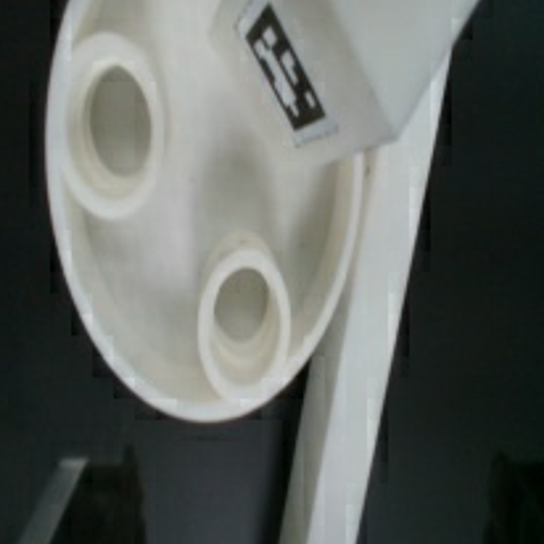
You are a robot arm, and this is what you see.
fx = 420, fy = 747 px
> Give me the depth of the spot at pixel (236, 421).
18.3 cm
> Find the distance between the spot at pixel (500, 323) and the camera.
20.0 cm
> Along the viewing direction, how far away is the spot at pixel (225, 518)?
18.9 cm
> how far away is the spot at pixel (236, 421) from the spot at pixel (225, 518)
2.7 cm
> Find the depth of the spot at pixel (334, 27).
7.9 cm
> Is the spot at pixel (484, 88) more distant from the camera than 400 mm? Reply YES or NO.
NO
